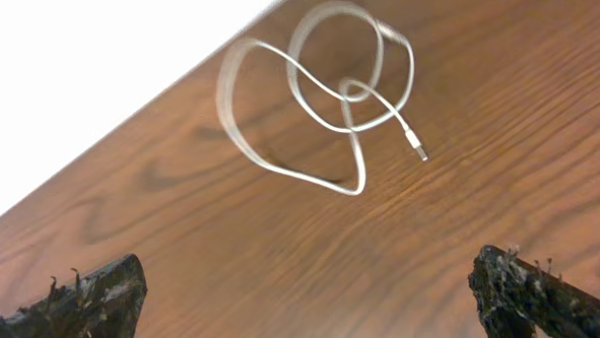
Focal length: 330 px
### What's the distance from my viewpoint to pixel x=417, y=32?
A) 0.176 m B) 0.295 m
B

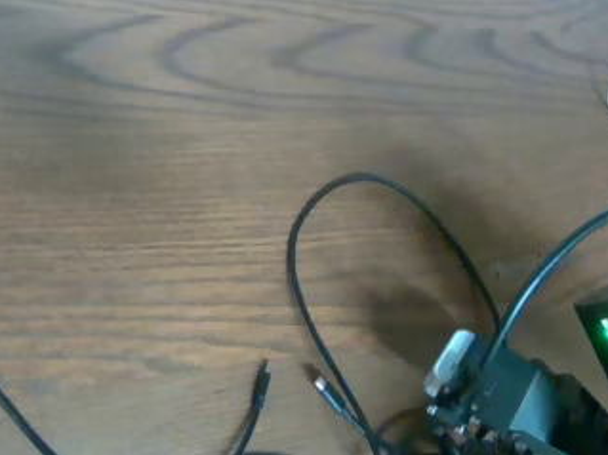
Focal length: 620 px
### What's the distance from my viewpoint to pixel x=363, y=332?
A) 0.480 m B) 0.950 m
A

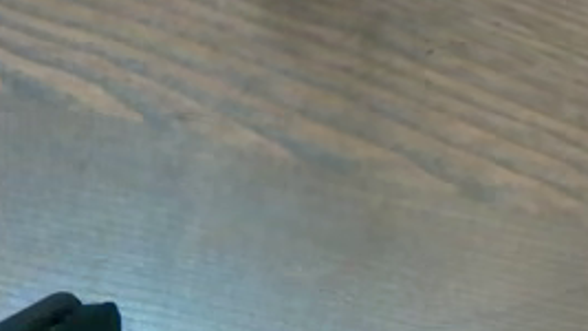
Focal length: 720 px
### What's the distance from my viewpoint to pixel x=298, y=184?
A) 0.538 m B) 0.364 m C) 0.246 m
B

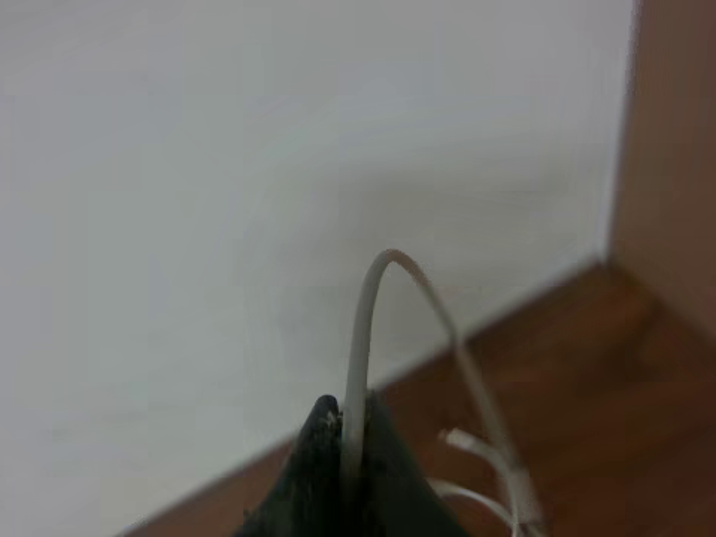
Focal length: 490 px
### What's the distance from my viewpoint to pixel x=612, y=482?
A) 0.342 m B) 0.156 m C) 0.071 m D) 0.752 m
A

